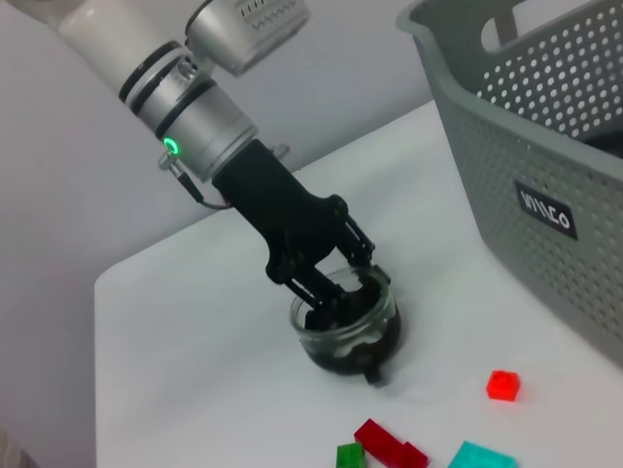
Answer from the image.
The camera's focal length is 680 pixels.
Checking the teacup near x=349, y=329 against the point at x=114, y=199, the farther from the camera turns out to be the point at x=114, y=199.
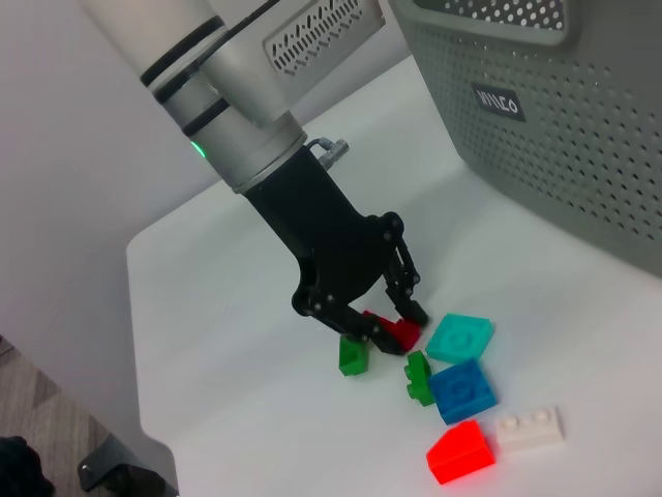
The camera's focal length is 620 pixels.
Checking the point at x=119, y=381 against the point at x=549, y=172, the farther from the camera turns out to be the point at x=119, y=381.
